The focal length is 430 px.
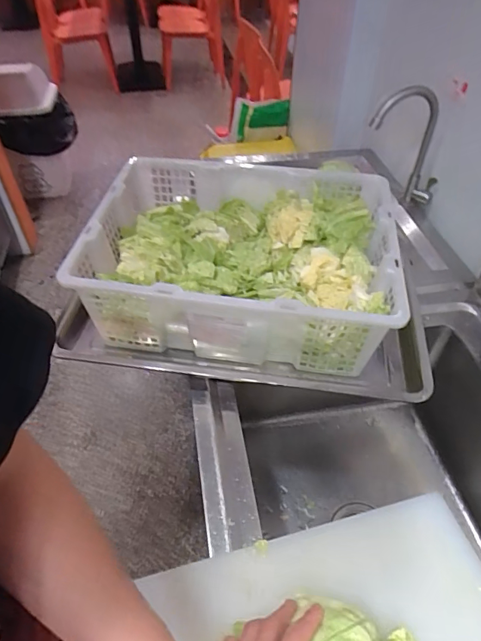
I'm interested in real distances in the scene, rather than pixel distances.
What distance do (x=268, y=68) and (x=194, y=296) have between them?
1.705 m

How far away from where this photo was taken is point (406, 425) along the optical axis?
91.0cm

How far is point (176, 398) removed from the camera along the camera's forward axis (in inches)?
61.80

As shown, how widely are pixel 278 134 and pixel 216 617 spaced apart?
1.626 metres

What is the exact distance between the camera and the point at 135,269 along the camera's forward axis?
2.309ft

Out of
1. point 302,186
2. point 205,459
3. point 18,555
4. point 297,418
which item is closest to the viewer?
point 18,555

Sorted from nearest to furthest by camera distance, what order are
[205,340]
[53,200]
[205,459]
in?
[205,459] → [205,340] → [53,200]

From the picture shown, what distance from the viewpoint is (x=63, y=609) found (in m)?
0.300

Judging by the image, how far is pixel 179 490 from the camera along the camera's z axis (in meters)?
1.355

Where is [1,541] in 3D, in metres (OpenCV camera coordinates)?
(-0.163, 0.151, 0.296)

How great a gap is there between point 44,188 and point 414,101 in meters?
2.249

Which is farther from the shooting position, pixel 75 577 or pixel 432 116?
pixel 432 116

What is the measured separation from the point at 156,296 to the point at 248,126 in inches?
53.60

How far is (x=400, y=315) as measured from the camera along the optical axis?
21.76 inches

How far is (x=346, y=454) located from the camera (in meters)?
0.872

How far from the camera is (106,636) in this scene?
0.303 meters

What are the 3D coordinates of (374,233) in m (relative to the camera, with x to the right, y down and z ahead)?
(0.212, -0.139, 0.691)

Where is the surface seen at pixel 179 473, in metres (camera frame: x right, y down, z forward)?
(-0.194, 0.489, 1.387)

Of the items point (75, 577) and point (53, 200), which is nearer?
point (75, 577)

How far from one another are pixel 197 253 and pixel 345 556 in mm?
503

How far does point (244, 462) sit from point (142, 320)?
25.4 centimetres

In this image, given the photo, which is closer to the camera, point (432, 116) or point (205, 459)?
point (205, 459)

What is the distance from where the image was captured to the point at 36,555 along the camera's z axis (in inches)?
11.79
